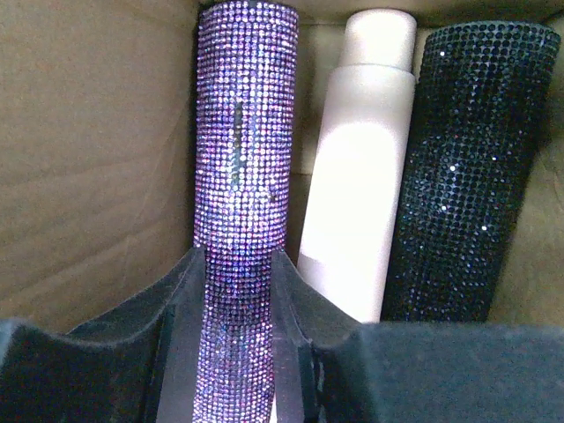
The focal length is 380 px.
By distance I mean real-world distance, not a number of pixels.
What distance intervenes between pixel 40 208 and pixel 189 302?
41 mm

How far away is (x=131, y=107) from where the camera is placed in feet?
0.363

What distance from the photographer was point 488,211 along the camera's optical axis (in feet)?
0.440

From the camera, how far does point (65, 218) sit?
9.3 cm

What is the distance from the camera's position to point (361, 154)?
0.134 metres

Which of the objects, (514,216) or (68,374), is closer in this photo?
(68,374)

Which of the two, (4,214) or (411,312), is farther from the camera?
(411,312)

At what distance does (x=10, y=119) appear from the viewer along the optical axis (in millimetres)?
74

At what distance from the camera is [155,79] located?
0.120m

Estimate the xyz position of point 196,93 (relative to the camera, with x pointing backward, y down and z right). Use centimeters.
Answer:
(-14.8, -4.6, -3.4)

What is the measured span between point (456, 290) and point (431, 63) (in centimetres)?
8.0

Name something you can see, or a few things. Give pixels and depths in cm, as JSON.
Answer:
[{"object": "glittery black microphone", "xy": [463, 176], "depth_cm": 13.2}, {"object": "peach-beige microphone", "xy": [358, 176], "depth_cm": 13.4}]

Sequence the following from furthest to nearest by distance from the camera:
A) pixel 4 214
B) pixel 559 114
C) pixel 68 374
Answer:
pixel 559 114 > pixel 4 214 > pixel 68 374

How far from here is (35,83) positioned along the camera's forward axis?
78 millimetres

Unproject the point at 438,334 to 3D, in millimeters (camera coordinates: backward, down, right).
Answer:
(-35, 11, 14)

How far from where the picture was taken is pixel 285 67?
0.456ft

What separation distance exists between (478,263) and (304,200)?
0.234 ft

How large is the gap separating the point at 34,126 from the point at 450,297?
0.139m
